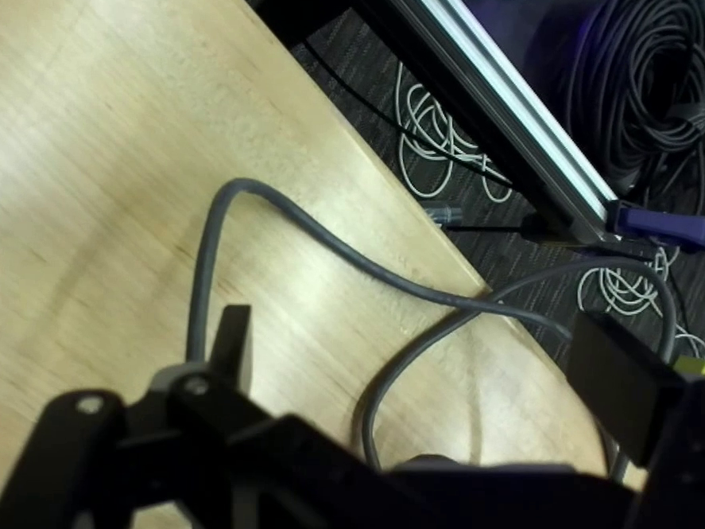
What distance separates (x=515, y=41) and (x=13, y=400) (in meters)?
0.415

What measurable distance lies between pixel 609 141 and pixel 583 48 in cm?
7.3

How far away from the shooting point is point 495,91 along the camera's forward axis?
42.2cm

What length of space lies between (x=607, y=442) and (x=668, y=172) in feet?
1.036

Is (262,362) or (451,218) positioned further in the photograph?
(451,218)

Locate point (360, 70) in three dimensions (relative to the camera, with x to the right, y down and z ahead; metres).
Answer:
(0.017, -0.451, 1.362)

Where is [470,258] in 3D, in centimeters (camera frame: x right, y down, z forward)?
(31.3, -1.7, 159.3)

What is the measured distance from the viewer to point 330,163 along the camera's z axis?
0.268 m

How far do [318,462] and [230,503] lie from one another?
2.1 centimetres

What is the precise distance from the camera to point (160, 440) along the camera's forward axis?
0.349 ft

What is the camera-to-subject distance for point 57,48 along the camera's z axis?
0.211 m

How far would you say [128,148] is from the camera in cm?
22.5

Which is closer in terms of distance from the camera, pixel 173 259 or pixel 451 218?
pixel 173 259

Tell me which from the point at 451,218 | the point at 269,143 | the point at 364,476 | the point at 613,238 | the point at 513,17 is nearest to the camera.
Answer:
the point at 364,476

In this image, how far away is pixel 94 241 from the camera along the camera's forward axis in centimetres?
22.1

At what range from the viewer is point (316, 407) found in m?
0.271

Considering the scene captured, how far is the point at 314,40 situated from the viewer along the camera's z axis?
1294mm

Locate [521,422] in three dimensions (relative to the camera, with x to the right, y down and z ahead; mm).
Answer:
(93, 87, 330)

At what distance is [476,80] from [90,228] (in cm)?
30.2

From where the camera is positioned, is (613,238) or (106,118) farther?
(613,238)

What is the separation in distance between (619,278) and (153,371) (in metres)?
1.862

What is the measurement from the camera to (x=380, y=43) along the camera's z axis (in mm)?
1379

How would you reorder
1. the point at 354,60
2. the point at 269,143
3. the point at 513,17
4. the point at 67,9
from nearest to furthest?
the point at 67,9 < the point at 269,143 < the point at 513,17 < the point at 354,60
